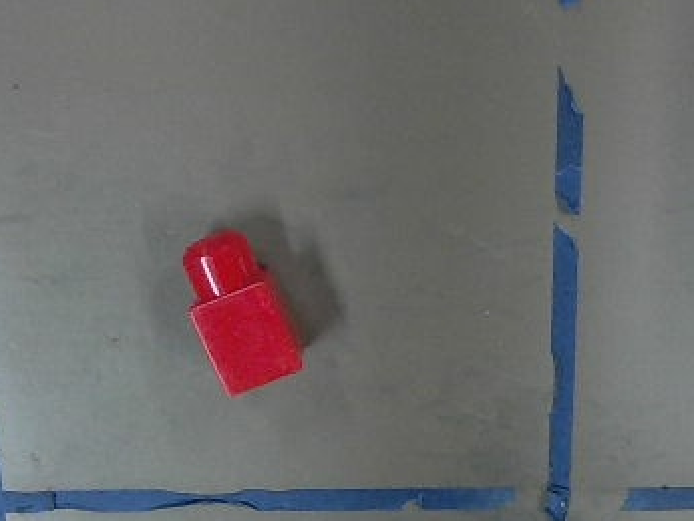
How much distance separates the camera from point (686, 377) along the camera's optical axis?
0.38 metres

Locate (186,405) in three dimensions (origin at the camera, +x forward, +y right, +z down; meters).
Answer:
(0.379, -0.066, 0.059)

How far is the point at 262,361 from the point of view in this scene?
0.34 m

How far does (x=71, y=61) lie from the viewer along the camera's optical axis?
35.5 cm

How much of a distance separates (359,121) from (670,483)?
0.20m

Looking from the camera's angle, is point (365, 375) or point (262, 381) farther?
point (365, 375)

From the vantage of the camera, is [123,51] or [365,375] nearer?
[123,51]

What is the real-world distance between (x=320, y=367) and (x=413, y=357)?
38 mm

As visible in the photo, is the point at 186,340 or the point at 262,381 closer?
the point at 262,381

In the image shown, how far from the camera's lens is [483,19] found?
0.35 meters

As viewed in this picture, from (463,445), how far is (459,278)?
70 mm

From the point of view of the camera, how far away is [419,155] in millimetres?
363

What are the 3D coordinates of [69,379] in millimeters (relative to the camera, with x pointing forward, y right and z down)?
(377, -113, 48)

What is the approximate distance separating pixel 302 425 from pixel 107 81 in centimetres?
15.6

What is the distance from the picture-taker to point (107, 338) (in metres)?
0.37

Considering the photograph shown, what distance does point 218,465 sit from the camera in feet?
1.26

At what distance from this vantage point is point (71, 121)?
0.36 meters

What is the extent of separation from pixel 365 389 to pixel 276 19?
0.488 feet

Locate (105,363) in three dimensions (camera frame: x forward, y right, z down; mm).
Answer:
(376, -98, 42)

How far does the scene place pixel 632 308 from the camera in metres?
0.38

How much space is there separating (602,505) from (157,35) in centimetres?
26.1
